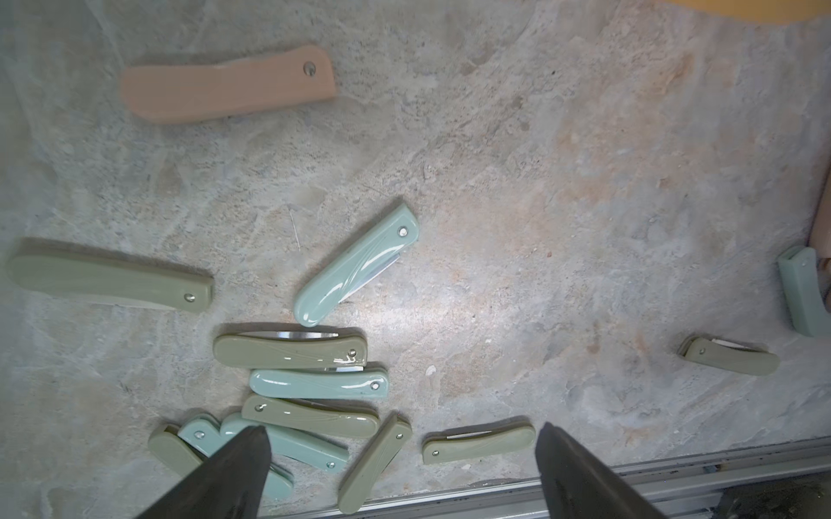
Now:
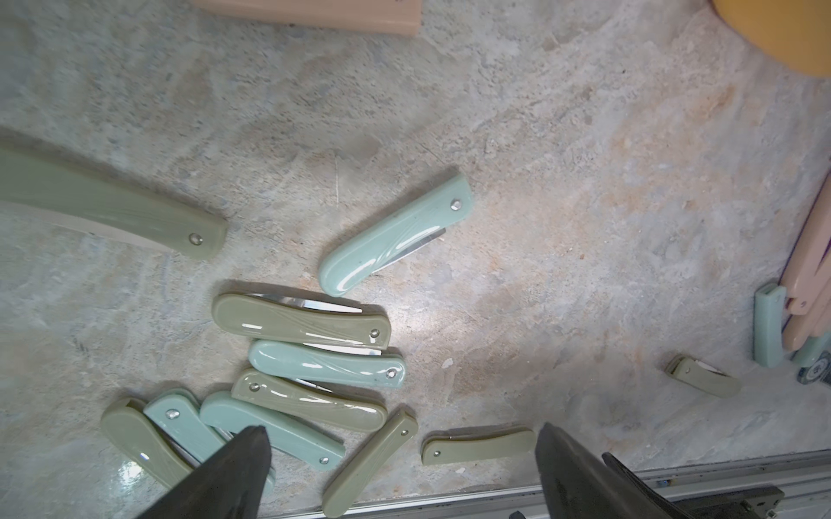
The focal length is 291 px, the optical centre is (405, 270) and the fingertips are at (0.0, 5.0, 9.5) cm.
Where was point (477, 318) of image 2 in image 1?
[451, 326]
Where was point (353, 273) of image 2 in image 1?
[320, 305]
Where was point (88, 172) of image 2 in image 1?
[103, 261]
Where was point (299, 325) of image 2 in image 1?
[285, 353]
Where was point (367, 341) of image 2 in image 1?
[346, 361]
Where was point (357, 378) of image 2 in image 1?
[345, 393]
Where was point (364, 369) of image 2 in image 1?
[349, 384]
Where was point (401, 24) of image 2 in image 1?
[317, 91]
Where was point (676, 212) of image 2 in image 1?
[650, 192]
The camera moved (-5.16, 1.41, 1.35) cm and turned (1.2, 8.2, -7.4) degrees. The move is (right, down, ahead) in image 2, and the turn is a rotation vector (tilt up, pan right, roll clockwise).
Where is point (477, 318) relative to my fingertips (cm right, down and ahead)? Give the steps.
In image 1: (451, 326)
Lens distortion: small
Corrected for the turn = (451, 326) rotated by (-1.2, -8.2, 7.4) degrees = (401, 334)
Parallax in x = 401 − 477 = -76 px
Pixels from centre = 401 − 405 = -4 px
Depth = (focal length × move right − pixels from centre × move ahead) / parallax = (291 × (-5.16) − (-4) × 1.35) / (-76) = (-1501.56 − (-5.4)) / (-76) = -1496.16 / (-76) = 19.7 cm
Right of the camera ≈ 4.9 cm
Down from the camera ≈ 3.0 cm
From the fingertips = (right, down, depth) − fingertips = (4.9, 3.0, 19.7) − (0.0, 5.0, 9.5) = (4.9, -2.0, 10.2) cm
Would the fingertips close on that exact spot? no
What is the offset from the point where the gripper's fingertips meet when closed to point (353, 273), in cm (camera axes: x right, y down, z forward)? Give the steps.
In image 1: (320, 305)
Lens distortion: small
Corrected for the turn = (320, 305) rotated by (-1.2, -8.2, 7.4) degrees = (268, 299)
Parallax in x = 268 − 353 = -85 px
Pixels from centre = 268 − 405 = -137 px
Depth = (focal length × move right − pixels from centre × move ahead) / parallax = (291 × (-5.16) − (-137) × 1.35) / (-85) = (-1501.56 − (-184.95)) / (-85) = -1316.61 / (-85) = 15.5 cm
Right of the camera = (x − centre x) × depth / focal length = (353 − 405) × 15.5 / 291 = -2.8 cm
Down from the camera = (y − centre y) × depth / focal length = (273 − 270) × 15.5 / 291 = 0.2 cm
From the fingertips = (right, down, depth) − fingertips = (-2.8, 0.2, 15.5) − (0.0, 5.0, 9.5) = (-2.8, -4.8, 6.0) cm
Would the fingertips close on that exact spot? no
